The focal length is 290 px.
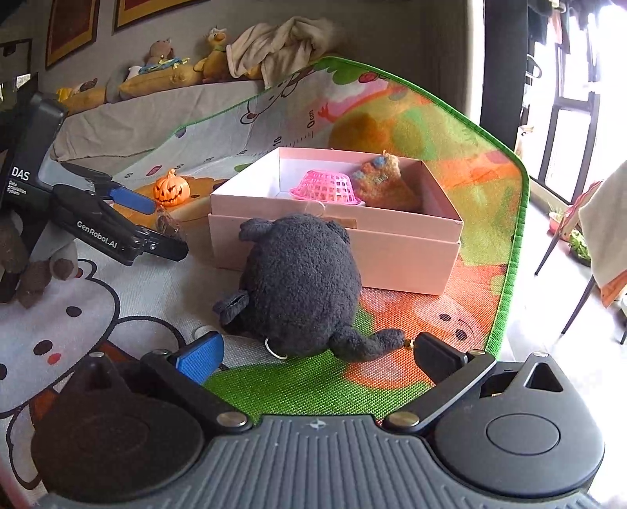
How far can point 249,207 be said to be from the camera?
21.2cm

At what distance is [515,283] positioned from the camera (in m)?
0.227

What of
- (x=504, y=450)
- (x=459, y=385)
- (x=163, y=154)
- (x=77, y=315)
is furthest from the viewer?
(x=163, y=154)

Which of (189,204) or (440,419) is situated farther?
(189,204)

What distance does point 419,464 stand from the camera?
0.135 ft

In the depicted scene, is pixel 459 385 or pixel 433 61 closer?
pixel 459 385

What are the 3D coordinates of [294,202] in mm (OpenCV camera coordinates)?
(-17, -44, 205)

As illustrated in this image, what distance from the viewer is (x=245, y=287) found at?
6.12 inches

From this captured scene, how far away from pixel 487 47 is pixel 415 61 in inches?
12.96

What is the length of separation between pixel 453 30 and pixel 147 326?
963 mm

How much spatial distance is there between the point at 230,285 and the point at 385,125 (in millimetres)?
369

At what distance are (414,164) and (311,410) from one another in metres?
0.319

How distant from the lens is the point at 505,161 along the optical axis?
0.340 metres

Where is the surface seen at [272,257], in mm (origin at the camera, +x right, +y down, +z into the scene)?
(-24, -4, 154)

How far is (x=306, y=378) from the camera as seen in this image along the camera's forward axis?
6.32 inches

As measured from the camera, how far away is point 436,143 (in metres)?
0.393

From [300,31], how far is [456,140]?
0.801 metres

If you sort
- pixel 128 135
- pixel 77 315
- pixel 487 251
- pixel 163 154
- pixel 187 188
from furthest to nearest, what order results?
pixel 128 135, pixel 163 154, pixel 187 188, pixel 487 251, pixel 77 315

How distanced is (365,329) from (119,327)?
0.181 metres

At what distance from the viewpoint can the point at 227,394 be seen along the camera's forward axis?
14.6 centimetres

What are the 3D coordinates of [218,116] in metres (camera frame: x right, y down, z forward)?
(-0.316, -0.471, 0.808)

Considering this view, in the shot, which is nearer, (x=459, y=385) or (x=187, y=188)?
(x=459, y=385)

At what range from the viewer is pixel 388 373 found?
0.165 metres
